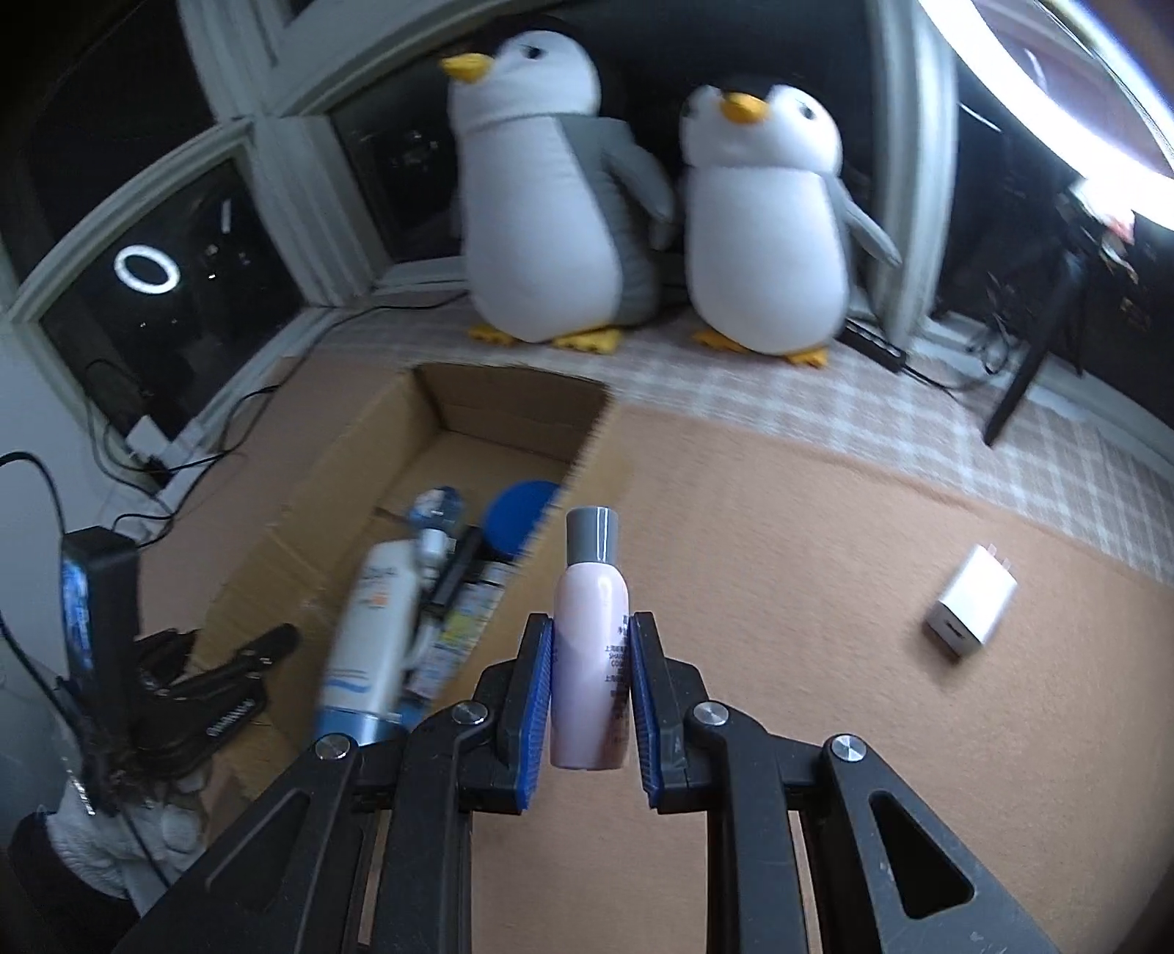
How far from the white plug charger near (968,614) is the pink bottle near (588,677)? 0.192 meters
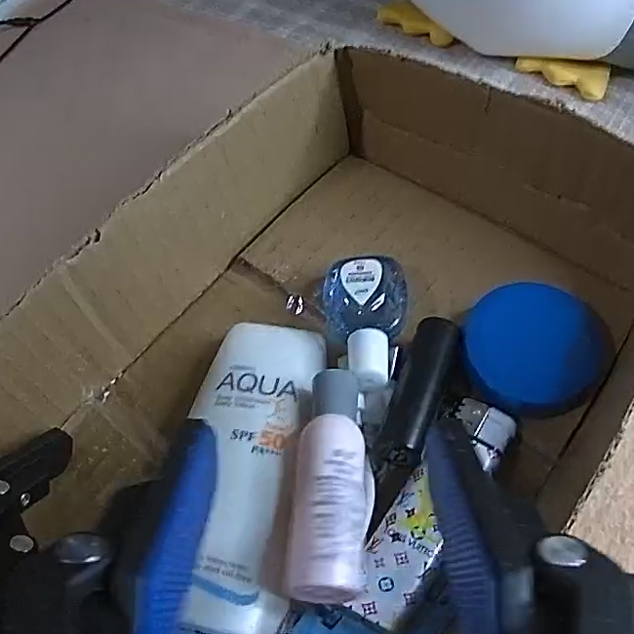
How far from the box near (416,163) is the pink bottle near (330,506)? 0.165 meters
